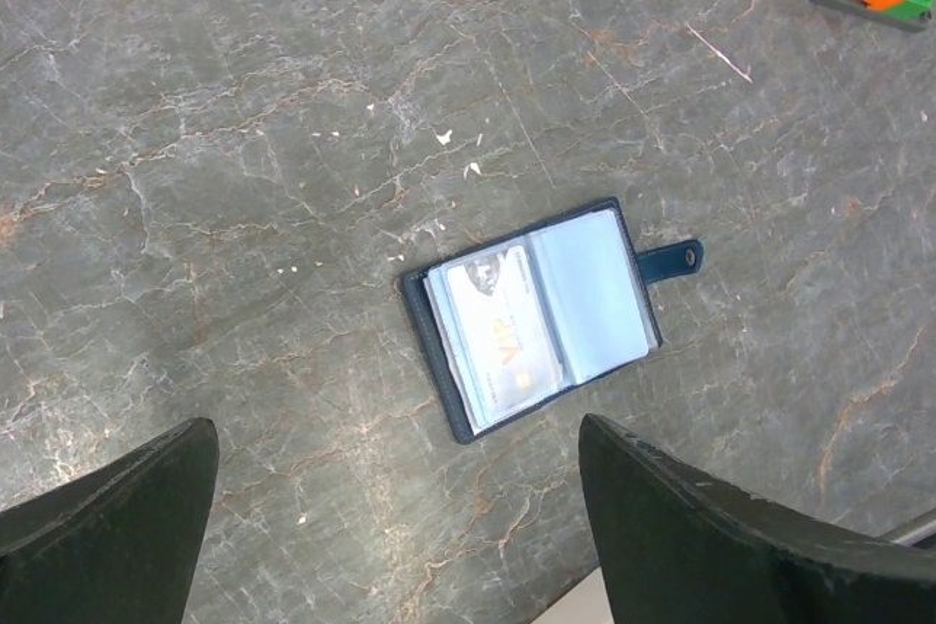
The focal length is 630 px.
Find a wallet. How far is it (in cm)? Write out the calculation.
Position in the image: (532, 313)
Edge pixels: (533, 226), (592, 379)
Span in pixels = sqrt((592 - 533)^2 + (379 - 226)^2) = 164 px
Actual span: about 10.0 cm
Distance = focal length * actual span / span in pixels = 630 * 10.0 / 164 = 38.4 cm
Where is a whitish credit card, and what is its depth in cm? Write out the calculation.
Position in the image: (494, 297)
Edge pixels: (482, 255), (527, 406)
Span in pixels = sqrt((527 - 482)^2 + (406 - 255)^2) = 158 px
Actual span: about 9.3 cm
Distance = focal length * actual span / span in pixels = 630 * 9.3 / 158 = 37.1 cm
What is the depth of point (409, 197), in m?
0.354
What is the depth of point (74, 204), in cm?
29.3
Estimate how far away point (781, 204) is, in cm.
46.1
